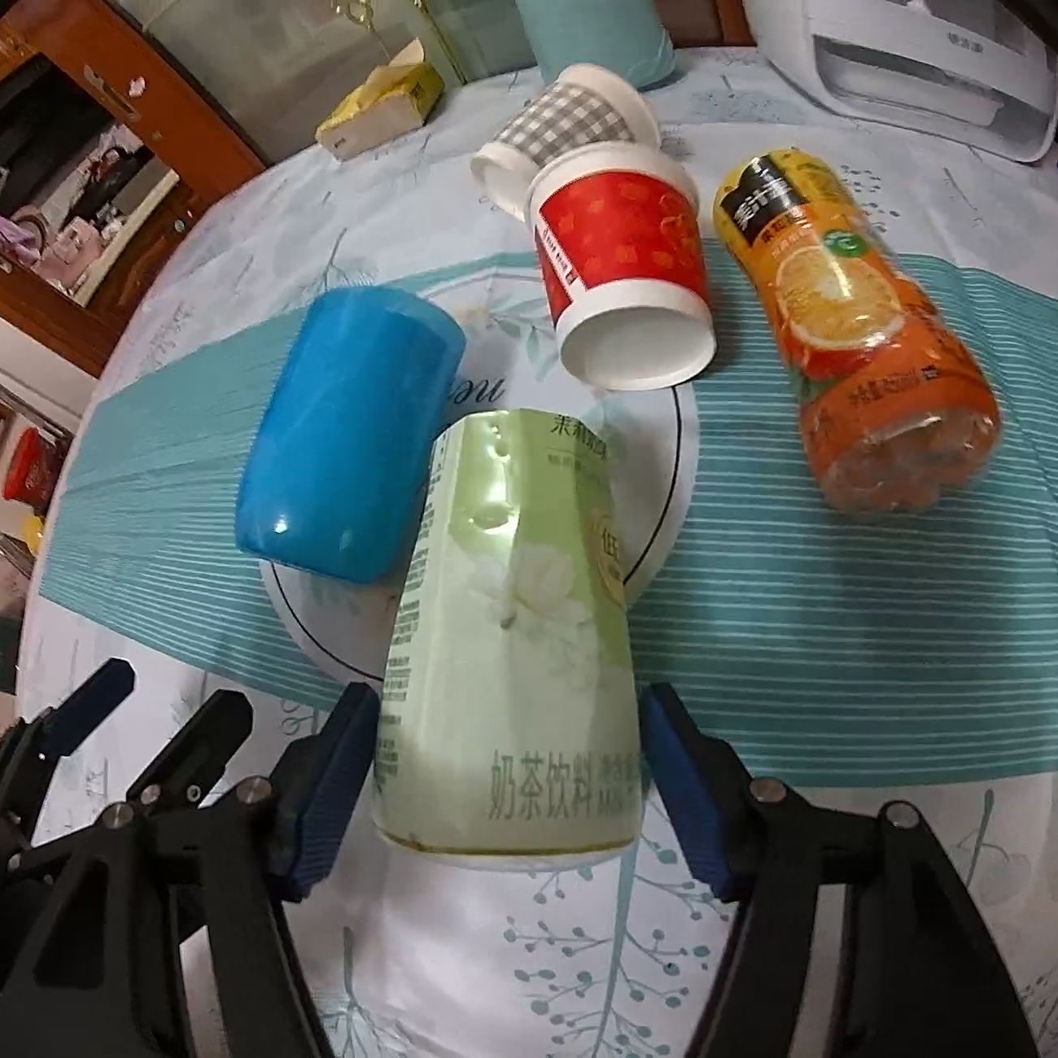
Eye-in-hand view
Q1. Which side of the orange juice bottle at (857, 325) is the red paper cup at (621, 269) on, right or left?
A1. Left

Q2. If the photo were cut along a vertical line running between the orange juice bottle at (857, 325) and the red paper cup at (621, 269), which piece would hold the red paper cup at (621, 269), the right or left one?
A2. Left

